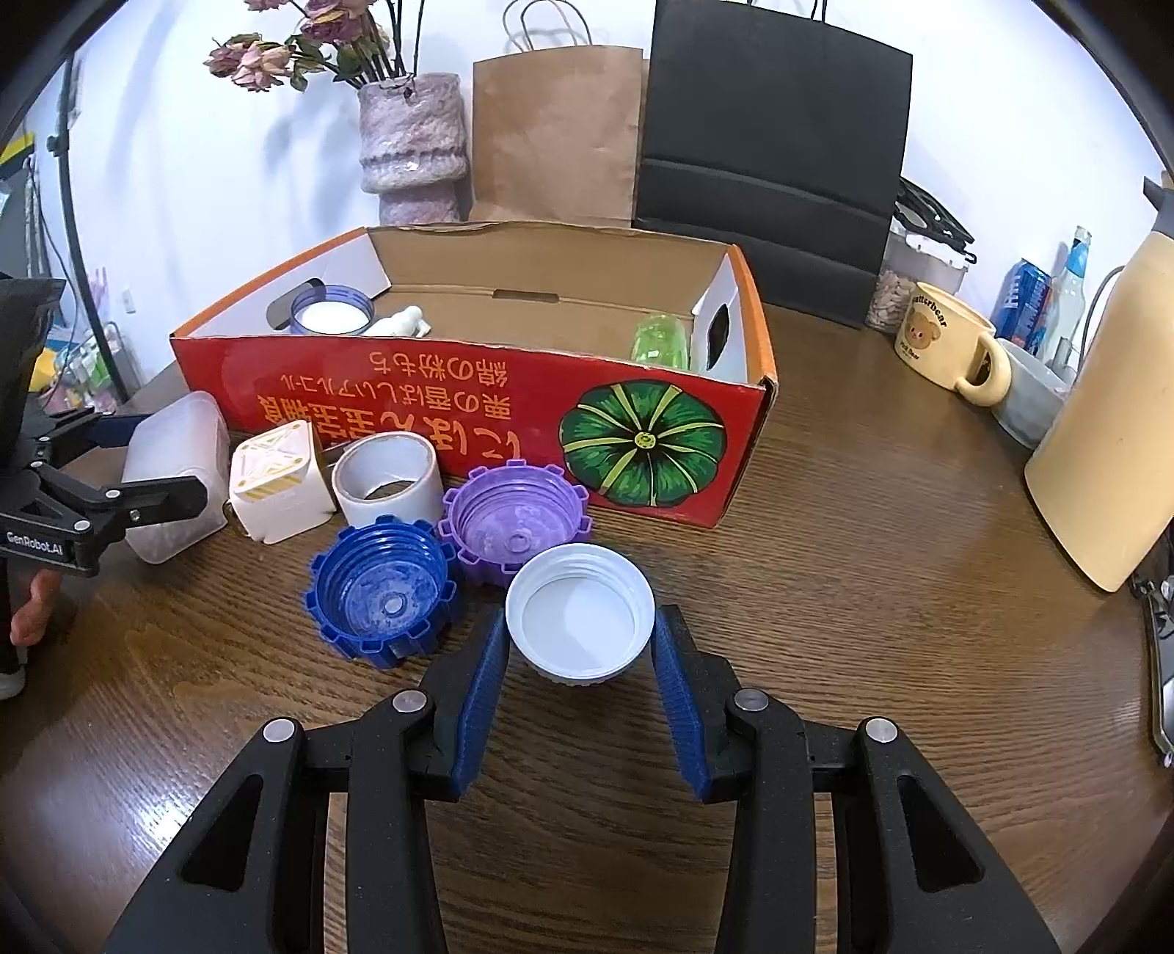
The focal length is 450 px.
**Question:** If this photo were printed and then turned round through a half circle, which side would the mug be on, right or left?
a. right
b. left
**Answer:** b. left

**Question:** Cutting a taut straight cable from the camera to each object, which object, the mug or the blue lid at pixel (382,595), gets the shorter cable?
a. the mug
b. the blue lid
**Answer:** b. the blue lid

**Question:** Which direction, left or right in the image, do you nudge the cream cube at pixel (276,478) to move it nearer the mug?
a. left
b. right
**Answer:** b. right

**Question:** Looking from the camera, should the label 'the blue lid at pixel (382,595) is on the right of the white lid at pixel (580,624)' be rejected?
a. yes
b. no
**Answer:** a. yes

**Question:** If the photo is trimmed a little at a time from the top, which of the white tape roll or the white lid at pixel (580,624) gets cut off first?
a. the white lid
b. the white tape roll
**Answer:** b. the white tape roll

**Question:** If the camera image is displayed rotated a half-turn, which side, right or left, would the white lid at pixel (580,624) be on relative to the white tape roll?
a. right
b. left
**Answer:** b. left

